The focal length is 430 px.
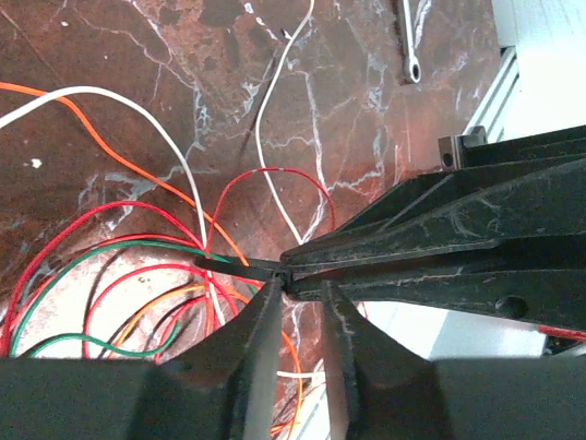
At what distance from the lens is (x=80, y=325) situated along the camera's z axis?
0.171 meters

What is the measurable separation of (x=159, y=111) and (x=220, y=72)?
0.142ft

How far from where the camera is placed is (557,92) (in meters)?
0.631

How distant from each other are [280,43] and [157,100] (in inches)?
3.71

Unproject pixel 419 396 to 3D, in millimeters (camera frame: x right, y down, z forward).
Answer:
(11, 16, 37)

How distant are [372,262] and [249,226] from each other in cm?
10.4

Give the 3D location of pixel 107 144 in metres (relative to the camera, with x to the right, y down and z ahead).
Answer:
(-0.076, -0.031, 0.178)

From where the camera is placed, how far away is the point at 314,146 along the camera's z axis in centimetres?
27.9

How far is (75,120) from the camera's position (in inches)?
6.62

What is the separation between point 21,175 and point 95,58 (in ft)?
0.181

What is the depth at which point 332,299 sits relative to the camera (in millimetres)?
119

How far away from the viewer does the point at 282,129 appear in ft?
0.839

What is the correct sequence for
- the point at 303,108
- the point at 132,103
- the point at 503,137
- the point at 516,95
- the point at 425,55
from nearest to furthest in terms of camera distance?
the point at 132,103, the point at 303,108, the point at 425,55, the point at 503,137, the point at 516,95

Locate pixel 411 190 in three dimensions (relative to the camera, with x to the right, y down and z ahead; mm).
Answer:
(51, -13, 184)

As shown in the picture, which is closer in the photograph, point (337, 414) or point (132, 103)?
point (337, 414)

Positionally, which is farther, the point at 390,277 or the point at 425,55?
the point at 425,55

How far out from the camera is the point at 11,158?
15.2 centimetres

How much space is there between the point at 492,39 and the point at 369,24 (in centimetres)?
30.7

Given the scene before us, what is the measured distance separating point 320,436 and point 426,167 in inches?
10.05

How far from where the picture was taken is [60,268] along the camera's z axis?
16.5 centimetres

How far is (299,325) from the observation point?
0.893 feet

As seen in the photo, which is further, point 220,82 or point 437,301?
point 220,82

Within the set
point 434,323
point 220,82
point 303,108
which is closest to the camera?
point 220,82
